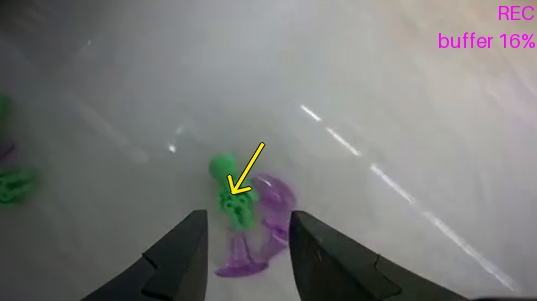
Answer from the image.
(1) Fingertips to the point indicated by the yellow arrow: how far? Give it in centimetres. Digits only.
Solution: 4.7
